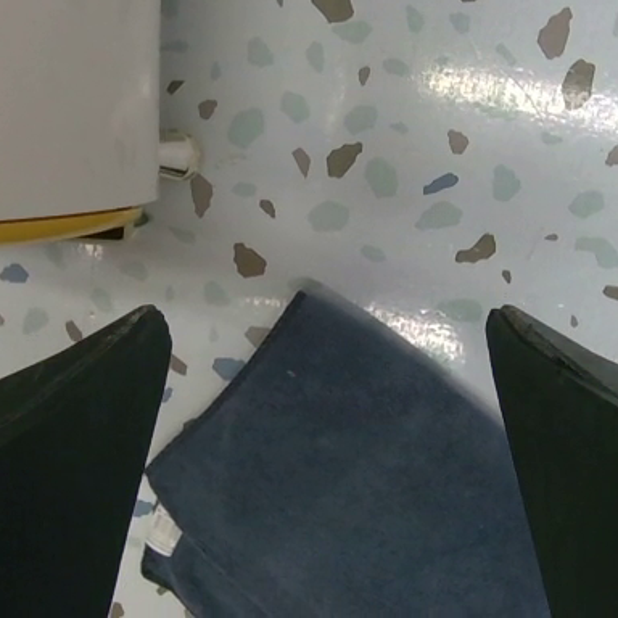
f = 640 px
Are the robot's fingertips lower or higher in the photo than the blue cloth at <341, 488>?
higher

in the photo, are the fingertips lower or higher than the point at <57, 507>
higher

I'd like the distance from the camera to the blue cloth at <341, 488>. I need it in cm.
30 centimetres

